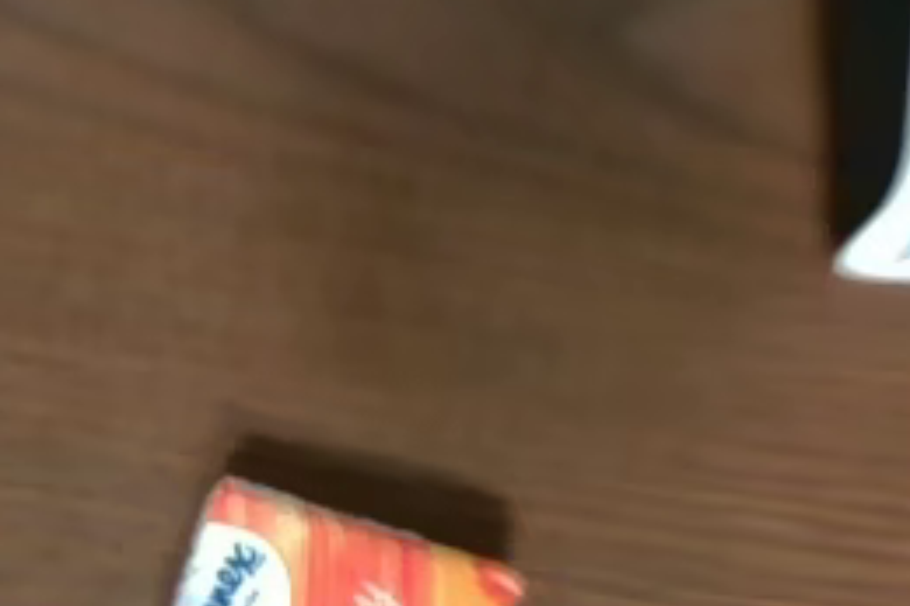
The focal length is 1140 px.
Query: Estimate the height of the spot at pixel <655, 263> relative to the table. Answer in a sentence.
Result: It's 0.000 m up.
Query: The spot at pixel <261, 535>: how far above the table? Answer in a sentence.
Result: It's 0.027 m up.
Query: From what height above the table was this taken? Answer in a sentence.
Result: It's 0.291 m up.
